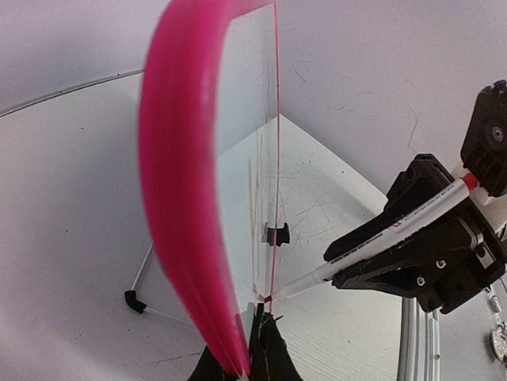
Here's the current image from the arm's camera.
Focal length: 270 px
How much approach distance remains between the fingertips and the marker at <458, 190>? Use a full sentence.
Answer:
The approach-axis offset between the TCP and the marker at <458, 190> is 1.3 inches.
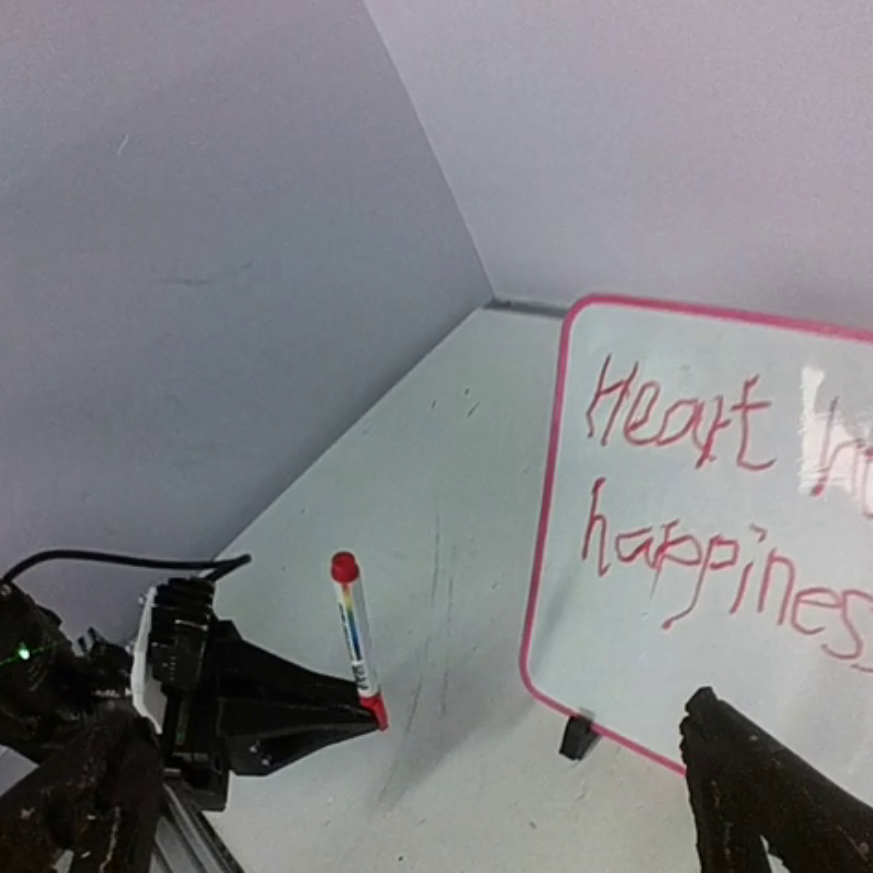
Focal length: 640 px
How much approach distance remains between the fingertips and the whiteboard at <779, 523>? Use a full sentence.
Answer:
The approach-axis offset between the TCP and the whiteboard at <779, 523> is 6.8 inches.
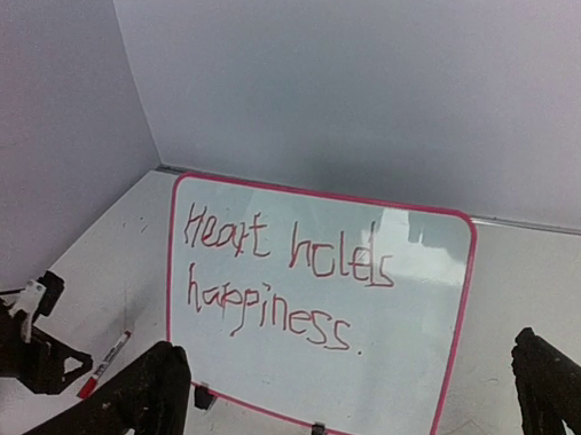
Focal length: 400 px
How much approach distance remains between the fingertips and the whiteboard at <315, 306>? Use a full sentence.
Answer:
The approach-axis offset between the TCP and the whiteboard at <315, 306> is 9.0 inches.
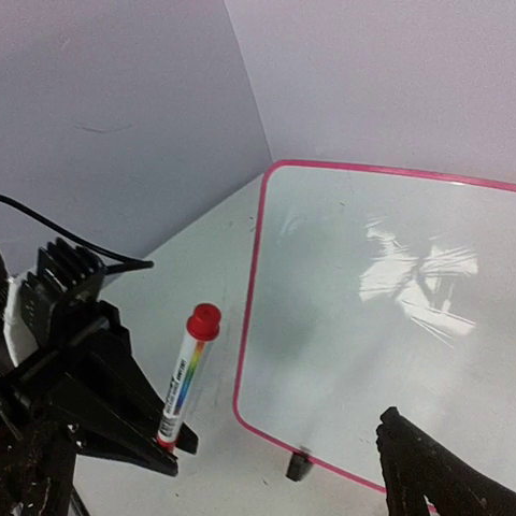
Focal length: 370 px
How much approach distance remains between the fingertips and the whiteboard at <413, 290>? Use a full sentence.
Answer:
The approach-axis offset between the TCP and the whiteboard at <413, 290> is 6.0 inches.
